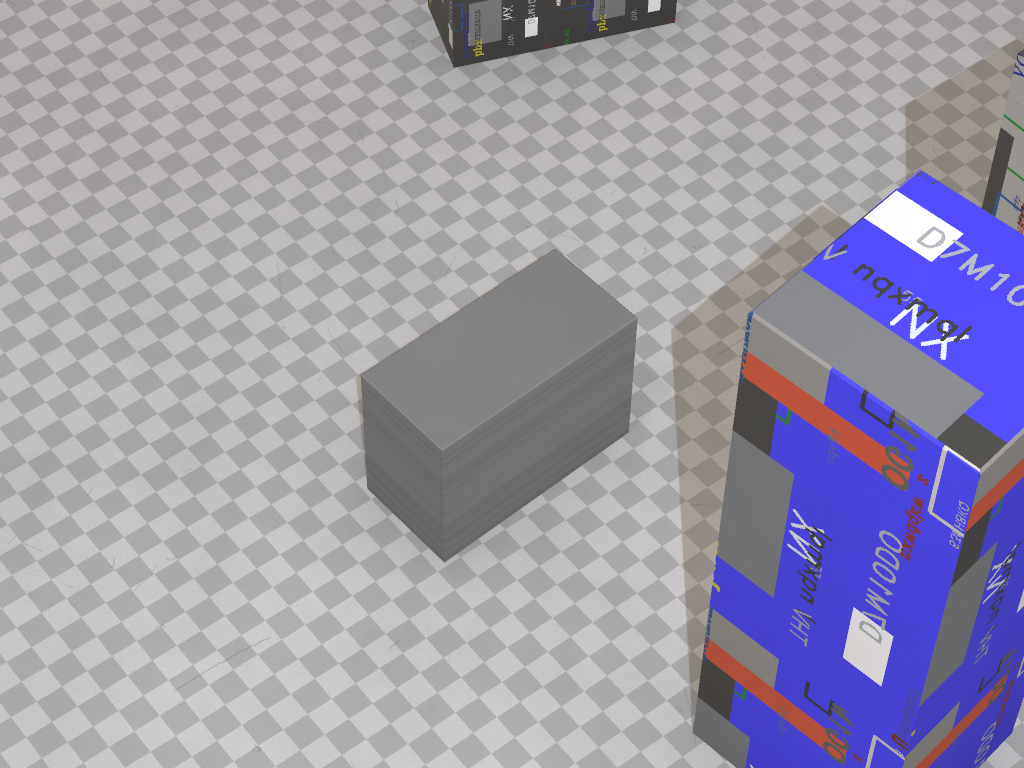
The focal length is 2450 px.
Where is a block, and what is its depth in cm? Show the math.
Position in the image: (498, 403)
Edges: (370, 491), (627, 310)
Size in the image = √((627 − 370)² + (491 − 310)²) = 314 px
Physical size ≈ 10.7 cm
Distance from the camera = focal length × physical size / size in the image = 2450 × 10.7 / 314 = 83.5 cm
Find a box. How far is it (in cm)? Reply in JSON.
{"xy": [876, 502], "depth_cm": 62.6}
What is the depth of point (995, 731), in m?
0.758
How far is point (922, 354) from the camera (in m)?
0.609
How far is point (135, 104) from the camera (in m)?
0.951
